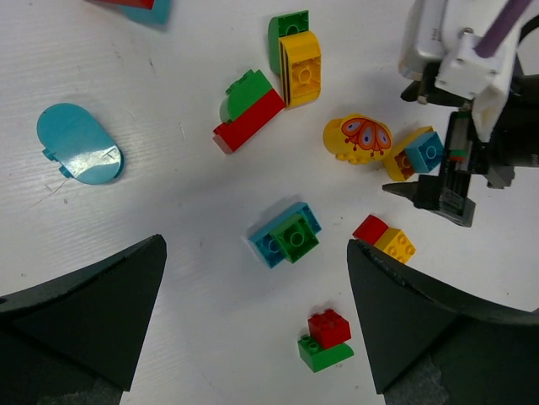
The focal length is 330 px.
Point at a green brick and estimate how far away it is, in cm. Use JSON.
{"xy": [295, 236], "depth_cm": 30.0}
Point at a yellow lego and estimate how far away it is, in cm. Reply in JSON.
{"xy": [300, 48], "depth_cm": 27.7}
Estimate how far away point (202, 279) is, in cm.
30.6
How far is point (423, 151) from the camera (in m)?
0.338
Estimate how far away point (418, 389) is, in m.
0.082
